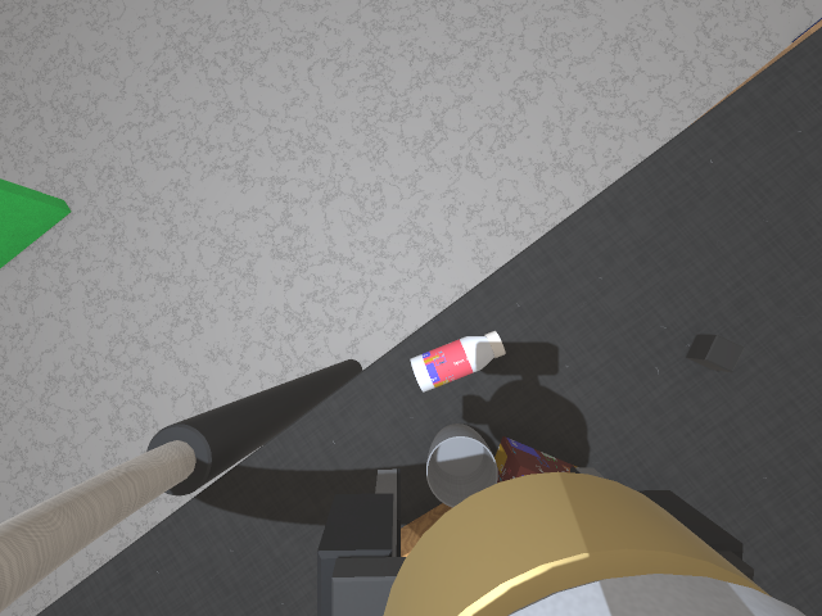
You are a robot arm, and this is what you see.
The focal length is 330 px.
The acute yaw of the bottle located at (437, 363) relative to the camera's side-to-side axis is 22 deg.
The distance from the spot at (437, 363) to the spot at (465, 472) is 146 millimetres.
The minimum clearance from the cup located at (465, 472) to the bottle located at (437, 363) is 49 millimetres.
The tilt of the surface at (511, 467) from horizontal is 90 deg.
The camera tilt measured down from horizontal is 84 deg.
